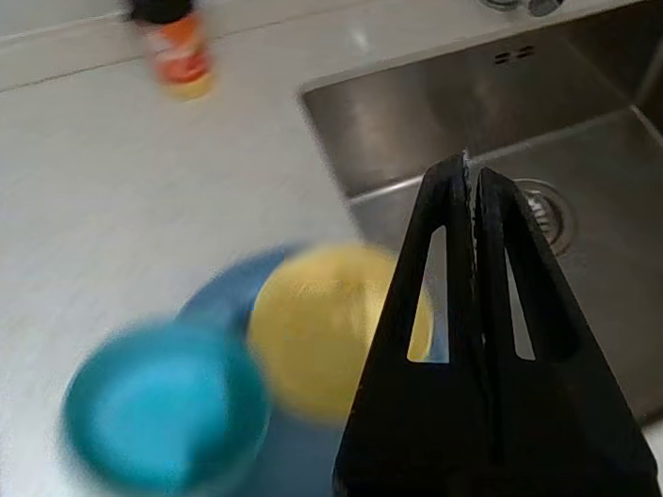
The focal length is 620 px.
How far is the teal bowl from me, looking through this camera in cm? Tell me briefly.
Along the camera's viewing axis, the teal bowl is 40.2 cm out.
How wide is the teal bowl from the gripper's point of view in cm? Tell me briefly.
Edge to edge, the teal bowl spans 12.1 cm.
